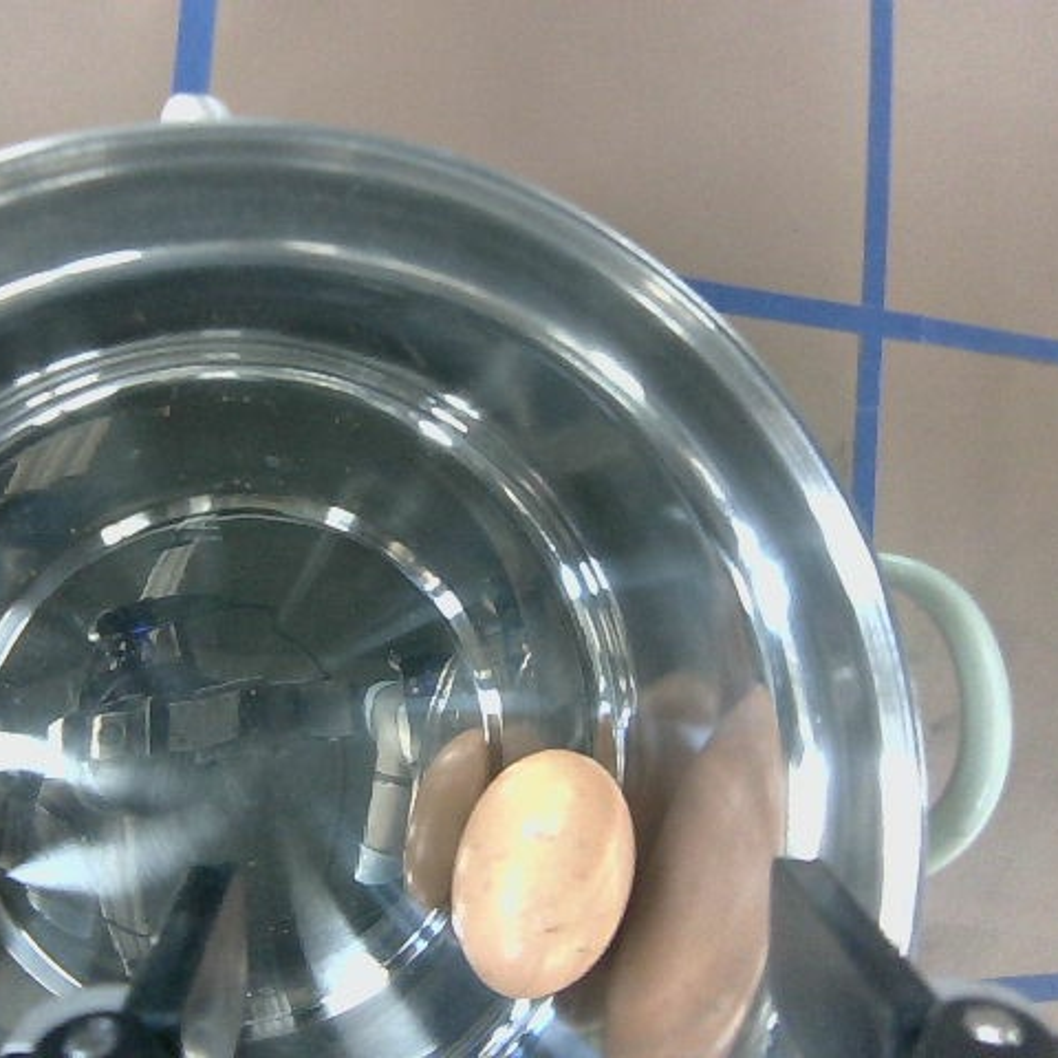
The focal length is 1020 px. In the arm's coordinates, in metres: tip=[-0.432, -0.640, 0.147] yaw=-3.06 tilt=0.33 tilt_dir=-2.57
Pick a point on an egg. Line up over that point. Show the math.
Egg: pixel (545, 854)
Where the gripper would land: (346, 772)
Offset right in the picture ≈ 0.040 m
Offset up in the picture ≈ -0.015 m
Picture right, in the arm's axes = (cos(yaw), sin(yaw)) = (cos(-3.06), sin(-3.06)) = (-0.997, -0.082)
Picture up, in the arm's axes = (-sin(yaw), cos(yaw)) = (0.082, -0.997)
Move = offset right * picture right + offset up * picture up = 0.040 * (-0.997, -0.082) + (-0.015) * (0.082, -0.997) = (-0.041, 0.012) m
Target = tip + move = (-0.432, -0.640) + (-0.041, 0.012) = (-0.473, -0.628) m
Length of the move = sqrt((-0.041)^2 + 0.012^2) = 0.043 m
Lined up already (within 0.02 m)? 0.043 >= 0.02, so no
